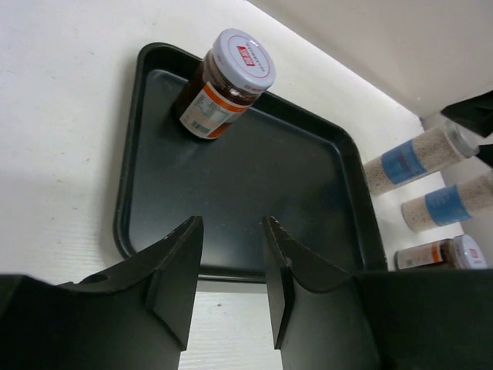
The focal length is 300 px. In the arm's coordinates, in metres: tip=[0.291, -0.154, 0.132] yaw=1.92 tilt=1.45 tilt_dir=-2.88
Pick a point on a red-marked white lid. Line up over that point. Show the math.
Red-marked white lid: at (242, 59)
Going straight down, the gripper lands at: (145, 275)
Offset right in the image ≈ 0.018 m
Offset up in the image ≈ 0.161 m
Image right, in the arm's axes = (cos(yaw), sin(yaw)) = (cos(1.92), sin(1.92)) = (-0.342, 0.940)
Image up, in the arm's axes = (-sin(yaw), cos(yaw)) = (-0.940, -0.342)
Move = offset right × image right + offset up × image up = 0.018 × (-0.342, 0.940) + 0.161 × (-0.940, -0.342) = (-0.157, -0.038) m
Target = tip + move = (0.291, -0.154) + (-0.157, -0.038) = (0.134, -0.192) m
Distance to move = √((-0.157)² + (-0.038)²) = 0.162 m
Already lined up (within 0.02 m)? 0.162 ≥ 0.02, so no
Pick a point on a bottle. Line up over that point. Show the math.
Bottle: at (459, 252)
Going straight down, the gripper lands at: (145, 275)
Offset right in the image ≈ 0.365 m
Offset up in the image ≈ 0.064 m
Image right, in the arm's axes = (cos(yaw), sin(yaw)) = (cos(1.92), sin(1.92)) = (-0.342, 0.940)
Image up, in the arm's axes = (-sin(yaw), cos(yaw)) = (-0.940, -0.342)
Move = offset right × image right + offset up × image up = 0.365 × (-0.342, 0.940) + 0.064 × (-0.940, -0.342) = (-0.185, 0.321) m
Target = tip + move = (0.291, -0.154) + (-0.185, 0.321) = (0.106, 0.167) m
Distance to move = √((-0.185)² + 0.321²) = 0.370 m
Already lined up (within 0.02 m)? 0.370 ≥ 0.02, so no
